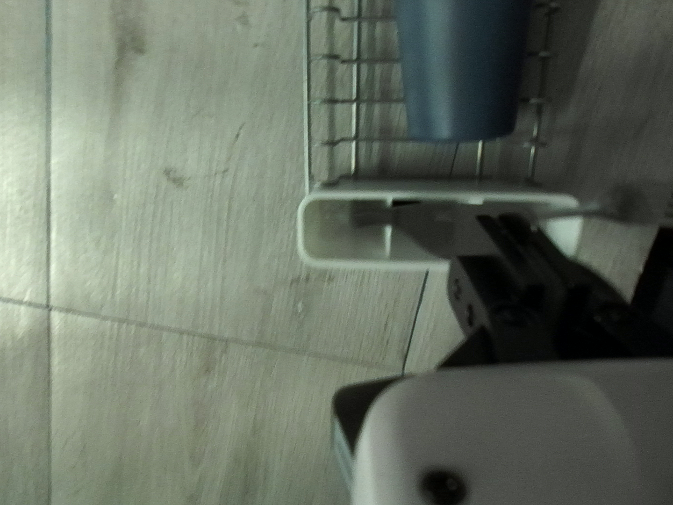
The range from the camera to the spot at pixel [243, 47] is 35.2 cm.
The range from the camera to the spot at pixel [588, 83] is 35.9 cm.
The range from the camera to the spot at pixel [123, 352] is 42.7 cm.
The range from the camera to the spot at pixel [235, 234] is 39.4 cm.
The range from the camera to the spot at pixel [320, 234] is 30.3 cm.
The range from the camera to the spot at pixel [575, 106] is 36.4 cm.
